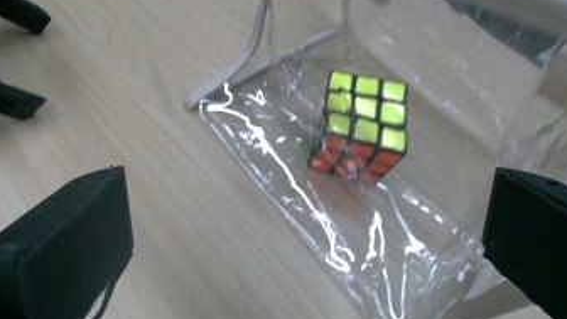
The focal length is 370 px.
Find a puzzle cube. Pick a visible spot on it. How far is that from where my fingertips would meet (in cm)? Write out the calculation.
Where the fingertips would meet: pixel (301, 174), depth ≈ 11.2 cm
Puzzle cube: pixel (361, 140), depth ≈ 23.9 cm
Ahead = object depth - fingertip depth = 23.9 - 11.2 = 12.7 cm
Right of the fingertips ≈ 4.9 cm
Down from the fingertips ≈ -1.5 cm
Total distance = sqrt(ahead^2 + right^2 + down^2) = sqrt(12.7^2 + 4.9^2 + (-1.5)^2) = 13.7 cm
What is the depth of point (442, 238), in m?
0.271
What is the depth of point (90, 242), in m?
0.070
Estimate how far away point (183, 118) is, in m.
0.296
